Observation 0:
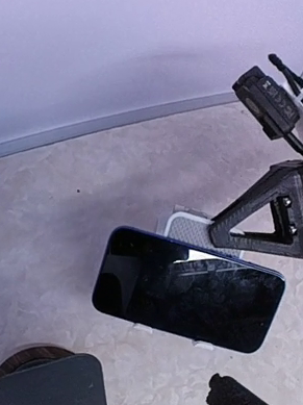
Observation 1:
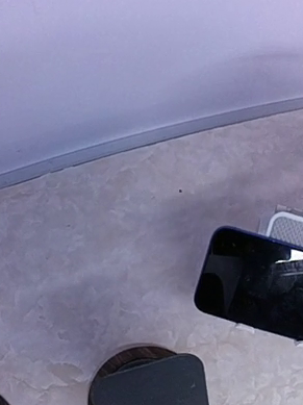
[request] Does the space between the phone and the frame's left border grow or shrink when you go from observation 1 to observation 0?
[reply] Shrink
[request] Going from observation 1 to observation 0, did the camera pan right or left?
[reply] Right
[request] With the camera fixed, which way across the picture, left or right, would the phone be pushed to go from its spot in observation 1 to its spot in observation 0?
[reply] Left
